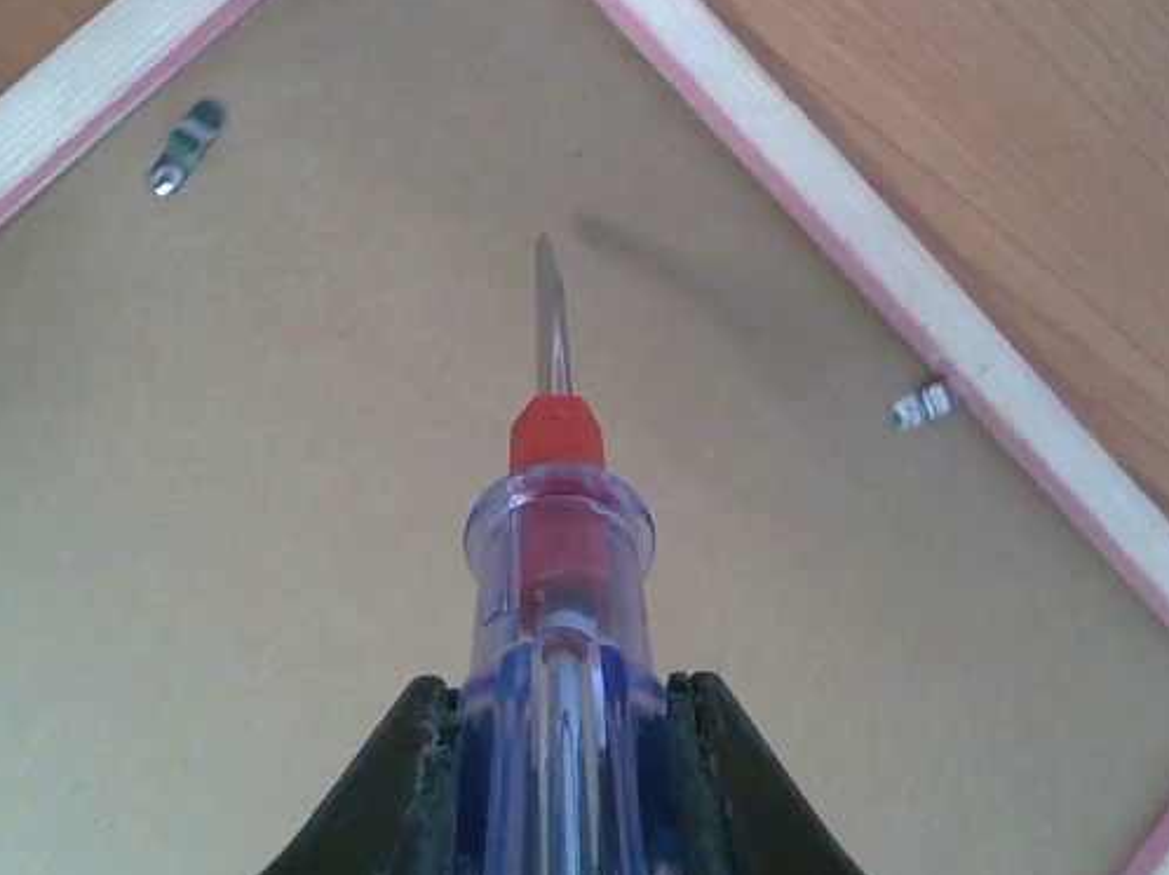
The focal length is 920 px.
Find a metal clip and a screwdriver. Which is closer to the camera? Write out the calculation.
Metal clip: pixel (193, 137), depth ≈ 21.0 cm
Screwdriver: pixel (552, 840), depth ≈ 6.4 cm
Depths: 6.4 < 21.0
Answer: screwdriver
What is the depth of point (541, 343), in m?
0.225
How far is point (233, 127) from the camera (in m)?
0.213
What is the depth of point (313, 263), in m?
0.215
